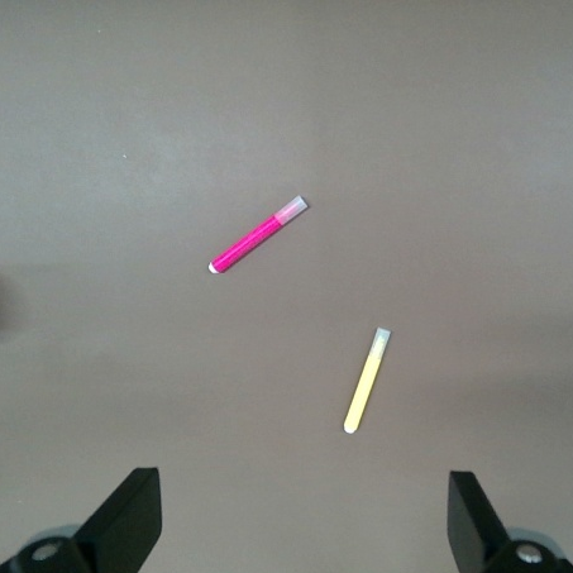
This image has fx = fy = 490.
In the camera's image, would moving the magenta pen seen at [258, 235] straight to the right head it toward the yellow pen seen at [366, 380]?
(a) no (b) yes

b

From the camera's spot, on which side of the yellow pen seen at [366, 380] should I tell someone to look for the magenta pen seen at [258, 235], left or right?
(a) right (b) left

b

